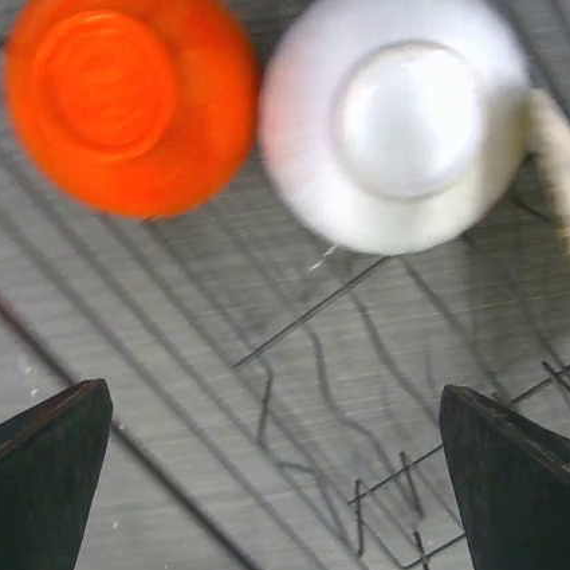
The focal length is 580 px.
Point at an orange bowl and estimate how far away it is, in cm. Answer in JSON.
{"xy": [130, 70], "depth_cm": 20.9}
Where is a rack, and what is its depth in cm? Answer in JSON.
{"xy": [317, 338], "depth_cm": 33.0}
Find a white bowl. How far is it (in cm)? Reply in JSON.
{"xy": [394, 79], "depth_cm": 20.1}
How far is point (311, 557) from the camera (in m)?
0.381
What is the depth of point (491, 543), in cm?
11.3
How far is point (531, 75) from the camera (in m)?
0.282
